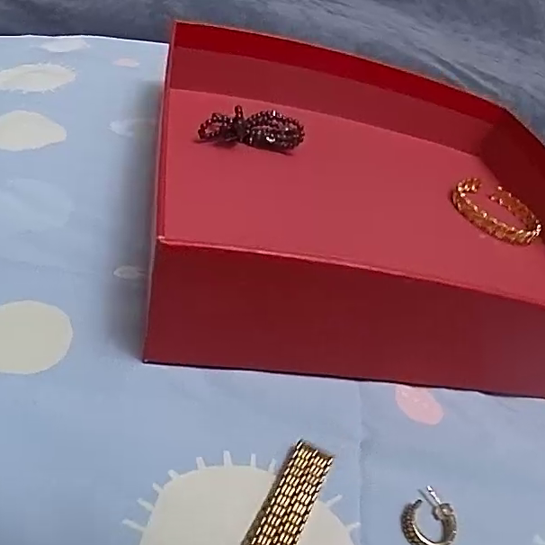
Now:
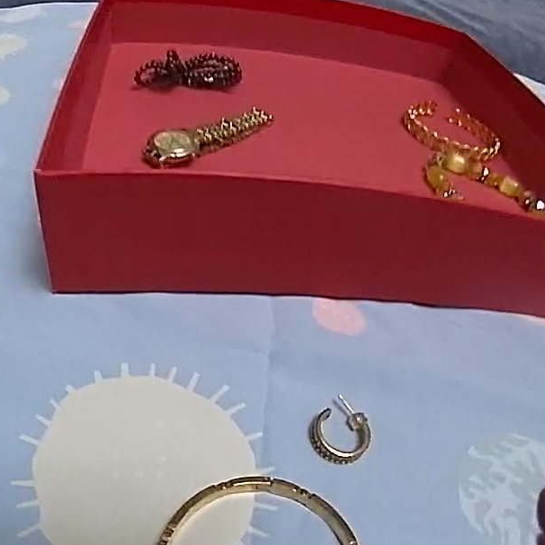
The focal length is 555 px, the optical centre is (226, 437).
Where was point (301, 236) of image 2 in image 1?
[401, 330]
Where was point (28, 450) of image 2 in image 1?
[133, 536]
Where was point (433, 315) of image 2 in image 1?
[497, 403]
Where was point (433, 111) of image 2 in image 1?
[477, 188]
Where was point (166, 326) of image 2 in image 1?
[262, 409]
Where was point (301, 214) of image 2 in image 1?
[407, 310]
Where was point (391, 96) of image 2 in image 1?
[437, 169]
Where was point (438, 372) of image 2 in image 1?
[505, 462]
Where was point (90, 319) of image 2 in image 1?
[184, 396]
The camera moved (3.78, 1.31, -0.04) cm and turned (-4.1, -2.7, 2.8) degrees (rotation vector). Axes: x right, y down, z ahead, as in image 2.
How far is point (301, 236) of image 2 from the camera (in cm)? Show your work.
In image 1: (401, 330)
Lens distortion: too large to triangulate
Depth ~ 16.1 cm
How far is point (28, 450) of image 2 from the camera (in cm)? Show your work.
In image 1: (133, 536)
Lens distortion: too large to triangulate
Depth ~ 14.6 cm
